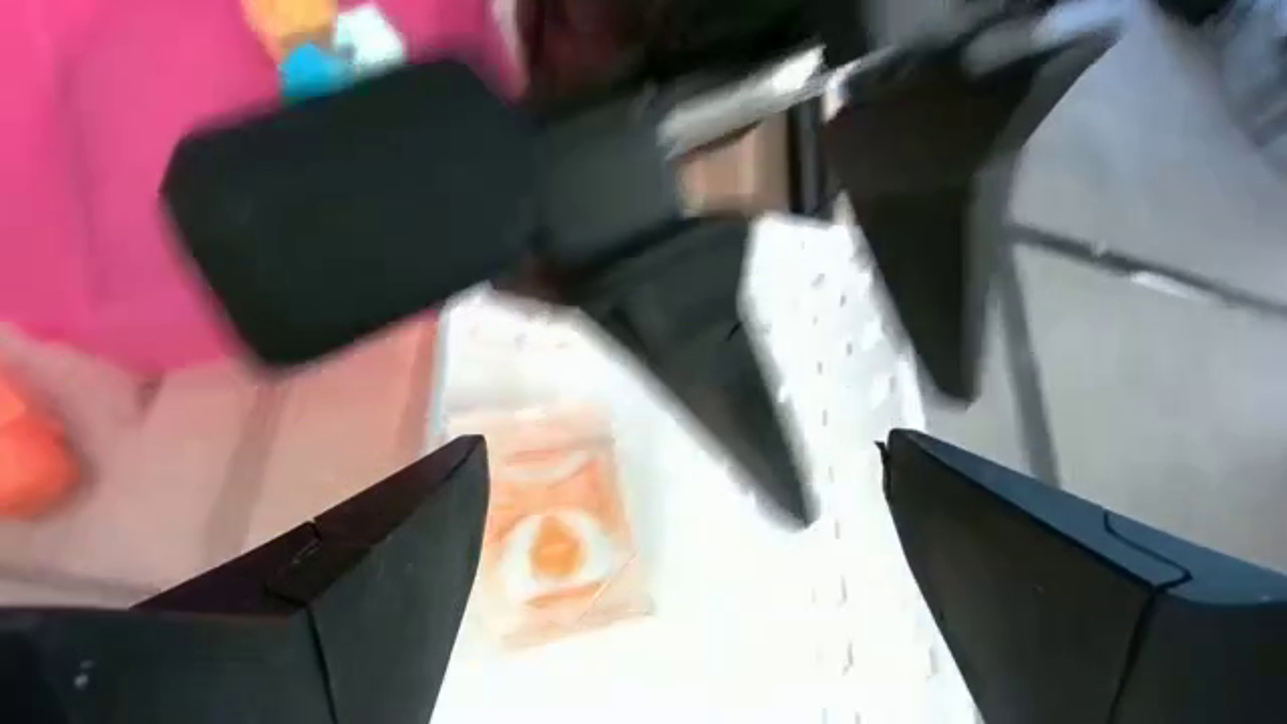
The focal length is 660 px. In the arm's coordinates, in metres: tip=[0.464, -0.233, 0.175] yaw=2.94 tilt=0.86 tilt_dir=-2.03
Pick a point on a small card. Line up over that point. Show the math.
Small card: pixel (547, 539)
Going straight down, the gripper lands at: (541, 593)
Offset right in the image: about 0.001 m
Offset up in the image: about 0.021 m
Image right, in the arm's axes = (cos(yaw), sin(yaw)) = (cos(2.94), sin(2.94)) = (-0.980, 0.200)
Image up, in the arm's axes = (-sin(yaw), cos(yaw)) = (-0.200, -0.980)
Move = offset right * image right + offset up * image up = 0.001 * (-0.980, 0.200) + 0.021 * (-0.200, -0.980) = (-0.005, -0.020) m
Goal = tip + move = (0.464, -0.233) + (-0.005, -0.020) = (0.459, -0.253) m
Length of the move = sqrt((-0.005)^2 + (-0.020)^2) = 0.021 m
Lined up before the move (within 0.02 m)? 0.021 >= 0.02, so no
